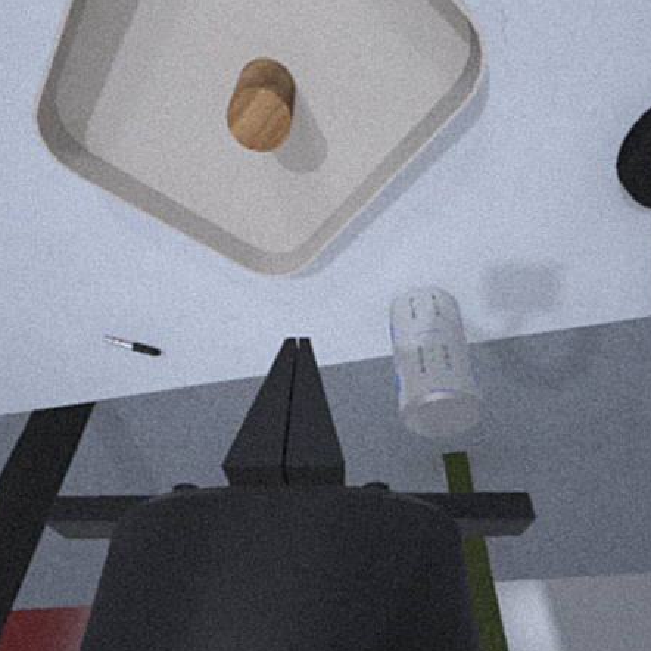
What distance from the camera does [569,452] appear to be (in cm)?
227.3

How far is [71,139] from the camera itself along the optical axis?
0.325m

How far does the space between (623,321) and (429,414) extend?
60.26 inches

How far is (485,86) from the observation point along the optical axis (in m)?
0.301

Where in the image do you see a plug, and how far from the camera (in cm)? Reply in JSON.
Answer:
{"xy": [134, 346], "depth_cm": 49.0}

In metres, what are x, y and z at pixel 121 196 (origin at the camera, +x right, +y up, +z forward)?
(-0.145, 0.092, 0.331)

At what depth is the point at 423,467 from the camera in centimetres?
240.4

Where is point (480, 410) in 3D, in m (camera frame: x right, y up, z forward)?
(0.122, -0.066, 0.366)

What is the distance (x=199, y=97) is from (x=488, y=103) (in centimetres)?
19.2

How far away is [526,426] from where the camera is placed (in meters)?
2.093

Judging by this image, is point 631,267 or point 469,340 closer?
point 631,267

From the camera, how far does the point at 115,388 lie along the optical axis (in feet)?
1.840

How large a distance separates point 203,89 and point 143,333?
10.63 inches

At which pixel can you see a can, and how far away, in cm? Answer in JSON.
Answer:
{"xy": [433, 364], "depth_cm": 37.0}

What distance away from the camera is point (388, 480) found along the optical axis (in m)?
2.524

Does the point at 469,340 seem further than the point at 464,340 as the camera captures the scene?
Yes

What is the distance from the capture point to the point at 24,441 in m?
1.547

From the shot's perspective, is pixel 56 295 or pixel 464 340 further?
pixel 56 295

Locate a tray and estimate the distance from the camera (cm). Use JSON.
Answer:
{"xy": [230, 9], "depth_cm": 26.8}

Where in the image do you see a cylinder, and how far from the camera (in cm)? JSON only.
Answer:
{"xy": [262, 105], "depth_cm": 26.3}

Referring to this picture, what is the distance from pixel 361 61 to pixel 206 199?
15.3 centimetres
